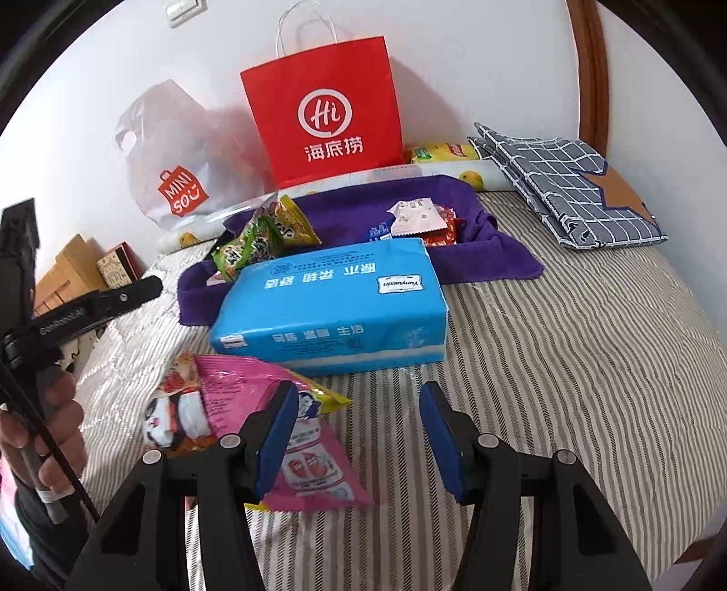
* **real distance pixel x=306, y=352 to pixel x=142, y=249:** 31.4 in
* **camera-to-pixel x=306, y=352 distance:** 6.9 in
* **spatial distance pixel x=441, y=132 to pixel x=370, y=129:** 7.4 in
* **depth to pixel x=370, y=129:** 14.6 in
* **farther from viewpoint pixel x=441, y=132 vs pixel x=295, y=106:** pixel x=441, y=132
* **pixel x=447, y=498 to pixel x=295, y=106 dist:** 19.8 in
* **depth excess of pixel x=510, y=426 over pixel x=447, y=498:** 0.8 in
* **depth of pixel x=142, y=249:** 24.9 in
